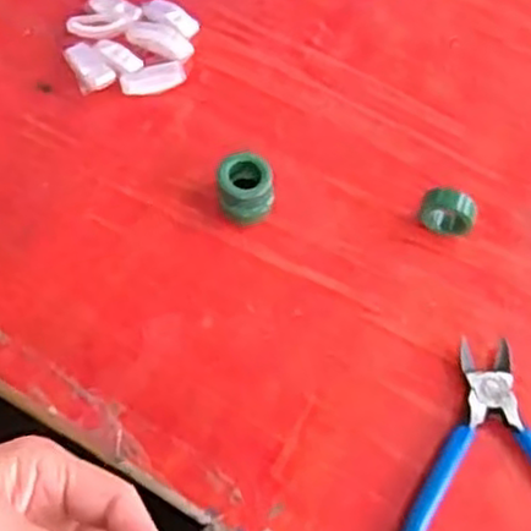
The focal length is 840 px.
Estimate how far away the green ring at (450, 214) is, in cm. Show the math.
Edges: (417, 211), (476, 211)
Actual span ≈ 3.3 cm
Apparent span = 476 - 417 = 59 px
Depth = focal length · actual span / apparent span = 840 · 3.3 / 59 = 47.0 cm
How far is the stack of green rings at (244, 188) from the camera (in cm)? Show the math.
Edges: (244, 151), (244, 225)
Actual span ≈ 4.2 cm
Apparent span = 225 - 151 = 74 px
Depth = focal length · actual span / apparent span = 840 · 4.2 / 74 = 47.7 cm
